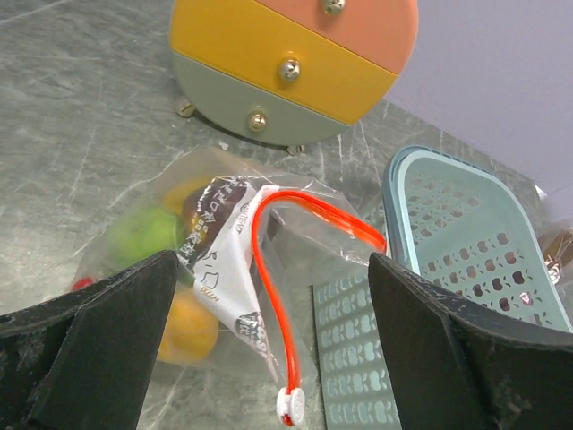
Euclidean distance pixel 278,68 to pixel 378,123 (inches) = 13.4
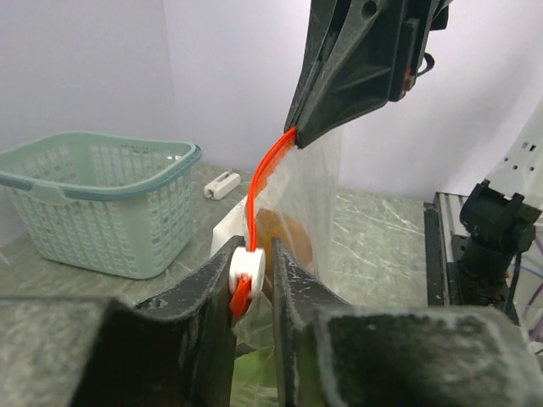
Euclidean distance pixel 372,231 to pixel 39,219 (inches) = 22.0
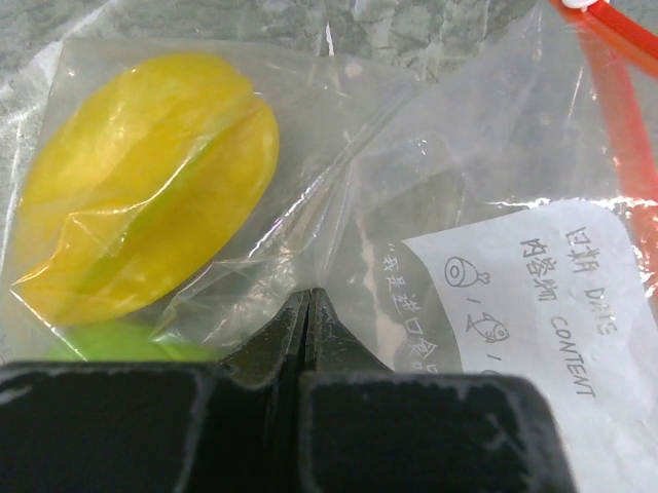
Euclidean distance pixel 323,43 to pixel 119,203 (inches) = 4.4
